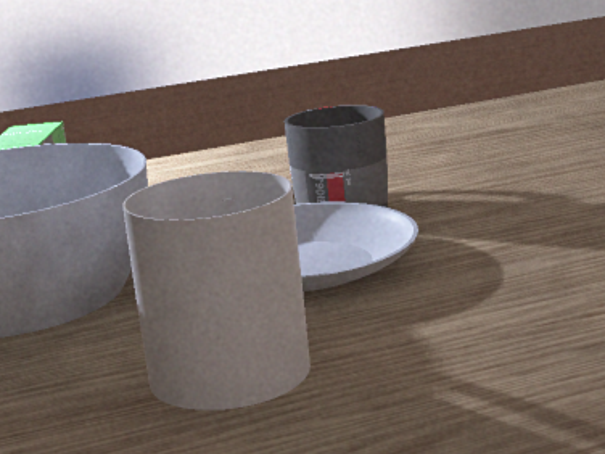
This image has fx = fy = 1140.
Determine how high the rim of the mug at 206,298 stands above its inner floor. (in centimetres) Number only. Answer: 9.0
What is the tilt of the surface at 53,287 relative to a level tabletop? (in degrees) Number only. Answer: 68
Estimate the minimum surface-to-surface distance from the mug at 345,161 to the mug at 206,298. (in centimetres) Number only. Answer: 16.5
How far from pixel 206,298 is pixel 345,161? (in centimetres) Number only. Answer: 28.5
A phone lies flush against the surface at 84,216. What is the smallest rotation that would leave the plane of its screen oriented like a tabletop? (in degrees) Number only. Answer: 85
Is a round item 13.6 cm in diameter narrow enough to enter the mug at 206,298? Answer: no
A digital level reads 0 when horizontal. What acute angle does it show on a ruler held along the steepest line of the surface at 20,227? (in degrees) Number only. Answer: 87
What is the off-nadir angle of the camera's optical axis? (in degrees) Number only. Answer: 73
